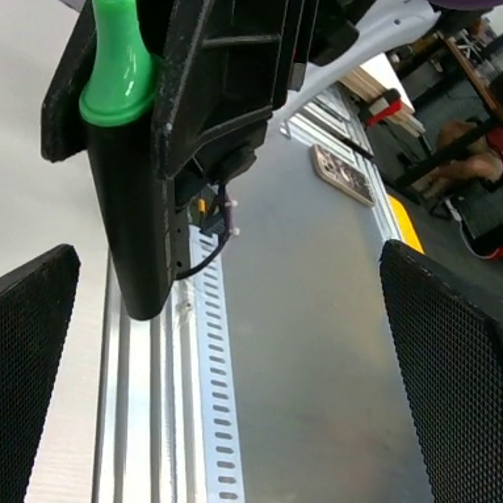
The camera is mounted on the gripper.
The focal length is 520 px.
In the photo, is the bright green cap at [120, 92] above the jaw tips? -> Yes.
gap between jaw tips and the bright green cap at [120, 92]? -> I estimate 6.5 cm.
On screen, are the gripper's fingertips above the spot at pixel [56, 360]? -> Yes.
